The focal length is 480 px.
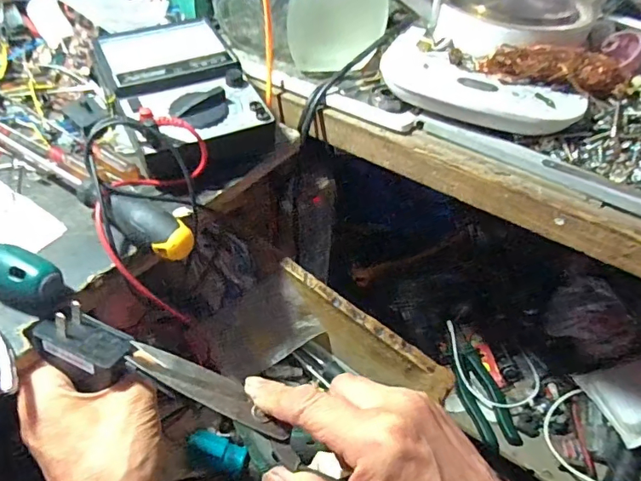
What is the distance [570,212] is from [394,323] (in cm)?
43.6

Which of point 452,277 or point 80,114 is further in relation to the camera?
point 452,277

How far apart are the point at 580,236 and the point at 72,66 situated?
0.464 meters

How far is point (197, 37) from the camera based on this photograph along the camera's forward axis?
432mm

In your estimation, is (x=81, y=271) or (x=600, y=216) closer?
(x=81, y=271)

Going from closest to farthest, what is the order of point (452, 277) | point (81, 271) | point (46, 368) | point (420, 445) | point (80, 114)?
point (420, 445), point (46, 368), point (81, 271), point (80, 114), point (452, 277)

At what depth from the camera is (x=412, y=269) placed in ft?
2.500

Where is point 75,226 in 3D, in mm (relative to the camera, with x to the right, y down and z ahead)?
(-179, -11, 336)

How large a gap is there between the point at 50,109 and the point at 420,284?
1.826ft

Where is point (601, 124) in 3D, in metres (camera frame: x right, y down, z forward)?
(0.223, -0.092, 0.404)

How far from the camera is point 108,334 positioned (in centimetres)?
28.4

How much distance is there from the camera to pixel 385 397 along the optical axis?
0.830 ft

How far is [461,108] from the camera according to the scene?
396 millimetres

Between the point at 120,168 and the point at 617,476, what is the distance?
2.108 feet

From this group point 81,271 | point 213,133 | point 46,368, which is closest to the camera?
point 46,368

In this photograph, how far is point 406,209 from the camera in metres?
0.754

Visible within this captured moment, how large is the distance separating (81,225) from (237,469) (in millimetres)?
228

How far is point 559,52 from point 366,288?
1.498 feet

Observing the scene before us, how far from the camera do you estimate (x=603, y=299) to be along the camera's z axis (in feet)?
2.047

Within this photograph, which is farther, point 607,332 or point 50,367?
point 607,332

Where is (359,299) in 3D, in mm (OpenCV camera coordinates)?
(62, 95, 784)

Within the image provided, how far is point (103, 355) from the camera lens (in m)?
0.268

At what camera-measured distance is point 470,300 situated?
2.388 ft
